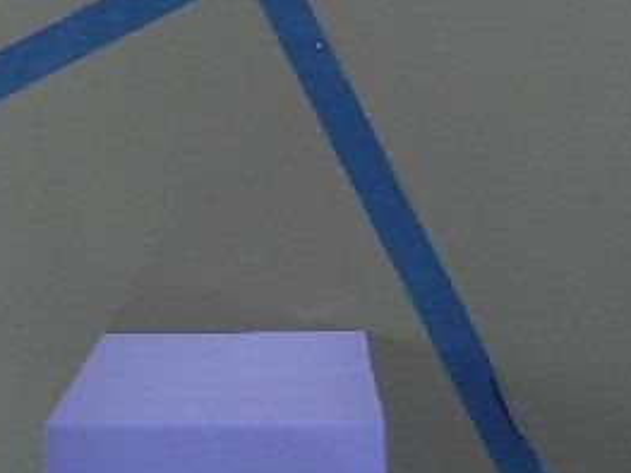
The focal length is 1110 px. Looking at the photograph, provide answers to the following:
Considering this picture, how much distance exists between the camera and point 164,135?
0.250 meters

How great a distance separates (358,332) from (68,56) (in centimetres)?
9.0

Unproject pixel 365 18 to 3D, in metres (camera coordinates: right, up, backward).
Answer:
(0.011, 0.049, -0.245)

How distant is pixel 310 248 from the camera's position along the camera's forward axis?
25.4 centimetres

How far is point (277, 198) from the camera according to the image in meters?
0.252

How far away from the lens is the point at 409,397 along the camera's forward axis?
26.1 cm

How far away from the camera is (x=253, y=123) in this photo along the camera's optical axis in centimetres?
24.9

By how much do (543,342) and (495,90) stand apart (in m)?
0.058

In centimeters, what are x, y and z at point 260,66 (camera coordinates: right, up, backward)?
(-1.2, 3.8, -24.7)

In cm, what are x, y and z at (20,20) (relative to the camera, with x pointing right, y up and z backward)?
(-6.7, 4.9, -24.5)

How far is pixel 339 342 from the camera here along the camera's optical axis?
245mm

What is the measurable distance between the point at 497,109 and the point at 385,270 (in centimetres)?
4.4

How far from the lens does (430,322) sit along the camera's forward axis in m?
0.256

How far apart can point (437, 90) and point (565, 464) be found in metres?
0.090

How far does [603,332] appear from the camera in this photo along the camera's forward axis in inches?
10.18

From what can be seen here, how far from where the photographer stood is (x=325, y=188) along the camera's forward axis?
0.252 m

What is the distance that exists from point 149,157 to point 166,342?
0.042 m

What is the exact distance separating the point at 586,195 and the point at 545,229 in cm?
1.2
